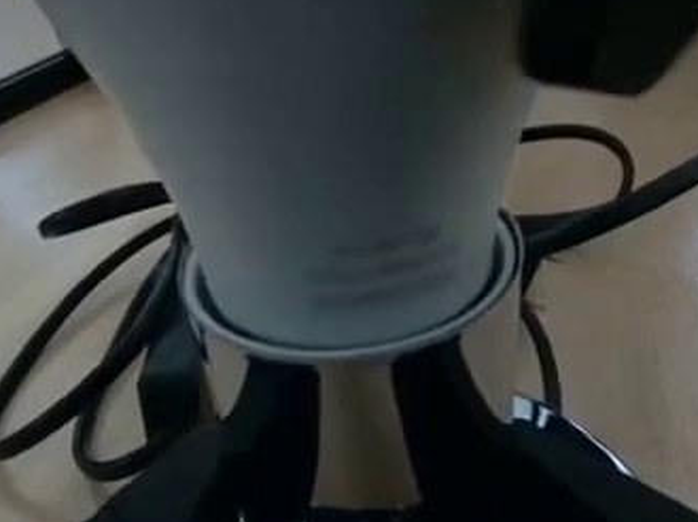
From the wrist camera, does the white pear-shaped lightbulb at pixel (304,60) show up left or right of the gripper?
Horizontally, the white pear-shaped lightbulb at pixel (304,60) is offset from the gripper to the left.
